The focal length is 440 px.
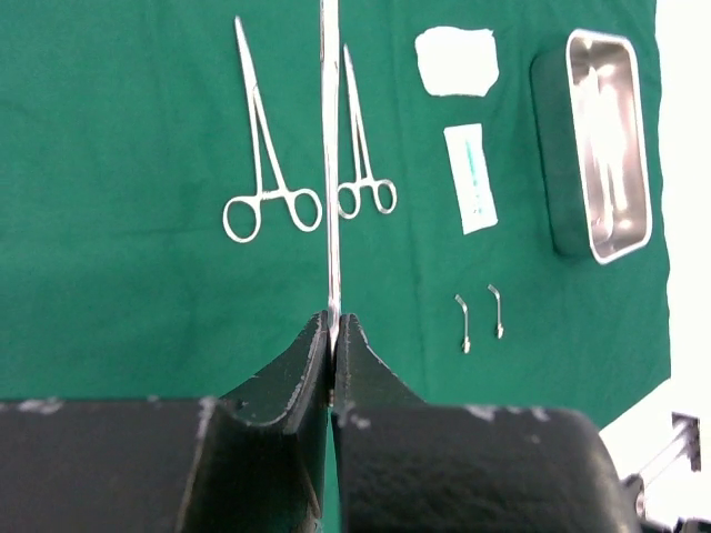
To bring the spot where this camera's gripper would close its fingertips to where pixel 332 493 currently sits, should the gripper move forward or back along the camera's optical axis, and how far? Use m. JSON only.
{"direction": "back", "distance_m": 0.090}

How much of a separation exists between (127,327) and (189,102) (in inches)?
5.29

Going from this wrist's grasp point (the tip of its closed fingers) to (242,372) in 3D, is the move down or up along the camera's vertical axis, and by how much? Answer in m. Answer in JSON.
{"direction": "down", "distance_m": 0.047}

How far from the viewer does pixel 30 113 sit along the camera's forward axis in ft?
0.70

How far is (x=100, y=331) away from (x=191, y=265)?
0.194 feet

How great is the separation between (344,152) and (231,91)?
8.9 cm

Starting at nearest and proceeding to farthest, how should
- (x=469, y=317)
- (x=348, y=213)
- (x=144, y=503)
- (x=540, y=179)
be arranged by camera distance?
(x=144, y=503) → (x=348, y=213) → (x=469, y=317) → (x=540, y=179)

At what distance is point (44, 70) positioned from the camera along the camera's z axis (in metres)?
0.22

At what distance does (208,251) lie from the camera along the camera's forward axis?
263mm

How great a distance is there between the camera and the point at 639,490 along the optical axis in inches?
23.53

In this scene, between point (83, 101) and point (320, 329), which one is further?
point (83, 101)

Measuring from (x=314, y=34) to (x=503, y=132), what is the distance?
0.717 feet

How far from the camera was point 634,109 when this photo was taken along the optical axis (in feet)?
1.70

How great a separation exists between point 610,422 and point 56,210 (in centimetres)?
63.4

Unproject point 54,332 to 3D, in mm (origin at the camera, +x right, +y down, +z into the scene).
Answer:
(-151, 31, 218)

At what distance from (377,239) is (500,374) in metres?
0.20

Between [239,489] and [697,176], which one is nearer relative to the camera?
[239,489]

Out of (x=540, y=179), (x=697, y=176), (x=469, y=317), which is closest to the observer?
(x=469, y=317)

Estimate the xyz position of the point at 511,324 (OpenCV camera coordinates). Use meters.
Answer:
(0.159, 0.053, 0.437)

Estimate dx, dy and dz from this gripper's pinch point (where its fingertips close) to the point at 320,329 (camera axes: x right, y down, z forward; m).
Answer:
(-0.004, -0.001, -0.025)

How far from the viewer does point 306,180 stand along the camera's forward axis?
0.993ft

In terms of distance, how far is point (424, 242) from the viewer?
36.8 centimetres

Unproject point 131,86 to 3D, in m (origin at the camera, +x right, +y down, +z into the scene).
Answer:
(-0.122, -0.102, 0.239)

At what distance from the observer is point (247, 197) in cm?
27.6

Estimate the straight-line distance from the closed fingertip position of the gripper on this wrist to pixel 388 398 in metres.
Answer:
0.07

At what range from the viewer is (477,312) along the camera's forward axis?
406mm
